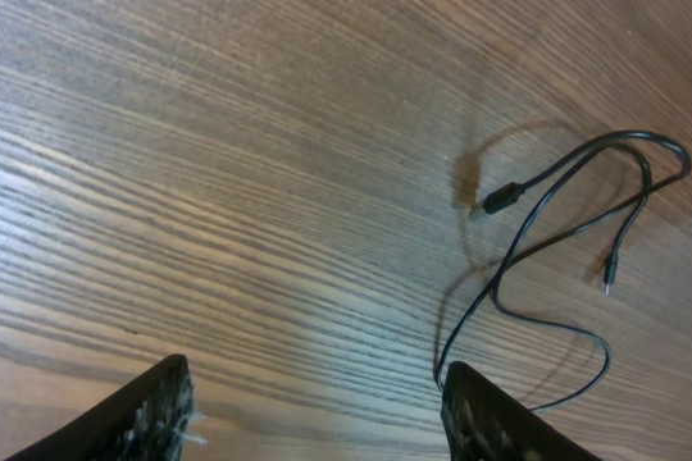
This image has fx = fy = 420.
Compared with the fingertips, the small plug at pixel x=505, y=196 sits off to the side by 9.6 cm right.
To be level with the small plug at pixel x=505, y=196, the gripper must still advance 13.1 cm.
